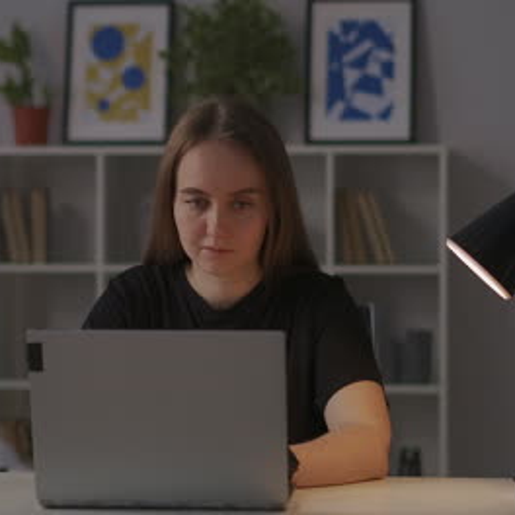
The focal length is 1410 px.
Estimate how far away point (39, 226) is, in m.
4.75
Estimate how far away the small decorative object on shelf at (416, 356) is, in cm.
464.5
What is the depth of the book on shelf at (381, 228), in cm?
464.8
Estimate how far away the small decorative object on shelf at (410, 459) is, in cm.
464.1
